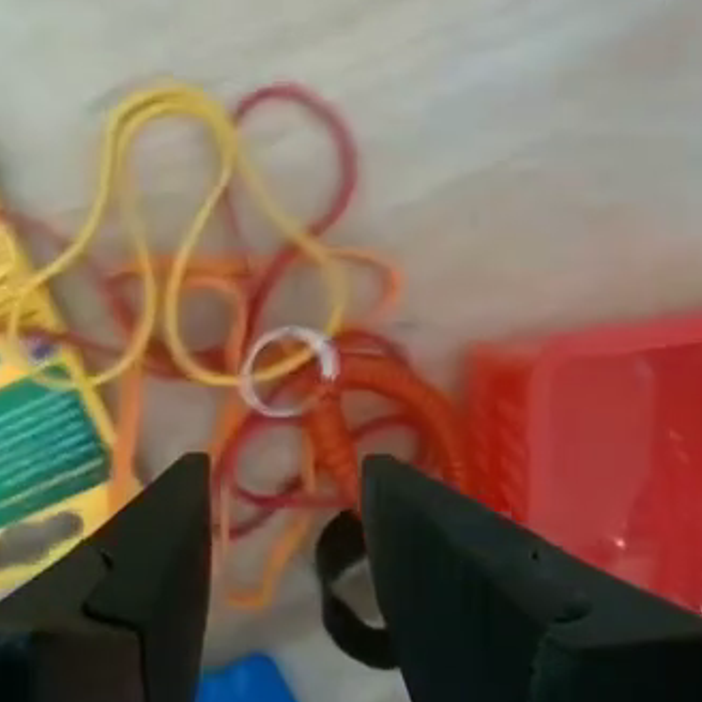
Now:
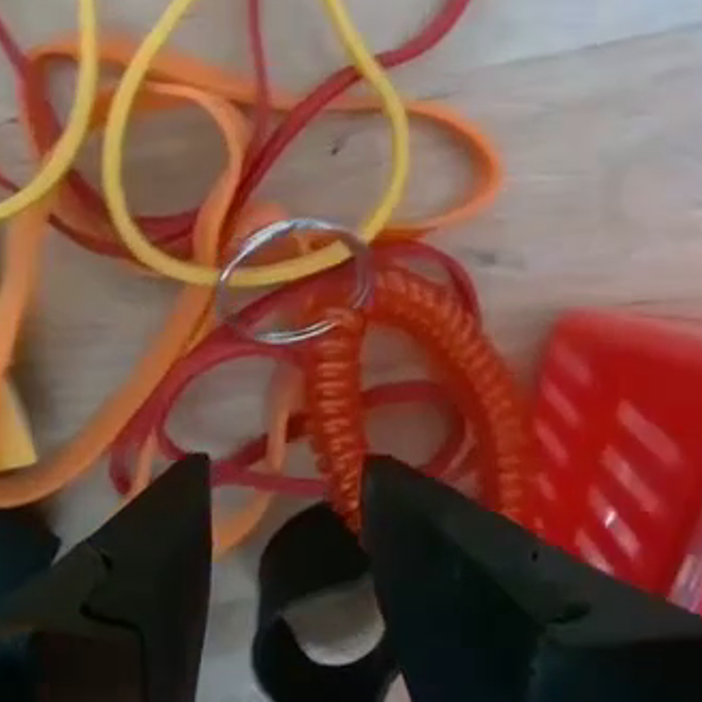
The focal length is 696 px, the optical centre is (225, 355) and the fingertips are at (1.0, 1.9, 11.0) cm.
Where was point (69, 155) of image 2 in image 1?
[148, 328]
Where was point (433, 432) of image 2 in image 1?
[402, 448]
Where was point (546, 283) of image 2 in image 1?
[450, 332]
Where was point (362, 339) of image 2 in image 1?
[341, 399]
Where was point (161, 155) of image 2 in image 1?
[198, 315]
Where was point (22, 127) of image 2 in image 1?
[114, 320]
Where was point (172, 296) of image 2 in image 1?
[218, 396]
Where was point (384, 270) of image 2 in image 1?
[343, 352]
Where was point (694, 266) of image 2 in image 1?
[540, 300]
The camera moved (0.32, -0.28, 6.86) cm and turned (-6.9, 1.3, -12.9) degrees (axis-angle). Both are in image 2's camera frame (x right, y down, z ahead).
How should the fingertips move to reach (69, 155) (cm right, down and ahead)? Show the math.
Match in image 1: (148, 328)
Lens distortion: small
Without the rotation = (148, 328) rotated by (6.9, -1.3, 12.9) degrees = (149, 225)
Shift in x = 149 - 69 = 80 px
Pixels from centre = 149 - 225 = -76 px
Depth = (focal length · move right - pixels from centre · move ahead) / shift = (696 · 0.32 - (-76) · 6.86) / 80 = (222.72 - (-521.36)) / 80 = 744.08 / 80 = 9.3 cm
Right of the camera = (x - centre x) · depth / focal length = (69 - 225) · 9.3 / 696 = -2.1 cm
Down from the camera = (y - centre y) · depth / focal length = (155 - 355) · 9.3 / 696 = -2.7 cm
From the fingertips = (right, down, depth) - fingertips = (-2.1, -2.7, 9.3) - (1.0, 1.9, 11.0) = (-3.1, -4.6, -1.7) cm
Would closing now pinch that exact spot? no
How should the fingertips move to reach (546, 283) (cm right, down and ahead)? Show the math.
Match in image 1: (450, 332)
Lens distortion: small
Without the rotation = (450, 332) rotated by (6.9, -1.3, 12.9) degrees = (443, 298)
Shift in x = 443 - 546 = -103 px
Pixels from centre = 443 - 225 = 218 px
Depth = (focal length · move right - pixels from centre · move ahead) / shift = (696 · 0.32 - 218 · 6.86) / (-103) = (222.72 - 1495.48) / (-103) = -1272.76 / (-103) = 12.4 cm
Right of the camera = (x - centre x) · depth / focal length = (546 - 225) · 12.4 / 696 = 5.7 cm
Down from the camera = (y - centre y) · depth / focal length = (283 - 355) · 12.4 / 696 = -1.3 cm
From the fingertips = (right, down, depth) - fingertips = (5.7, -1.3, 12.4) - (1.0, 1.9, 11.0) = (4.7, -3.2, 1.4) cm
Would closing now pinch that exact spot? no
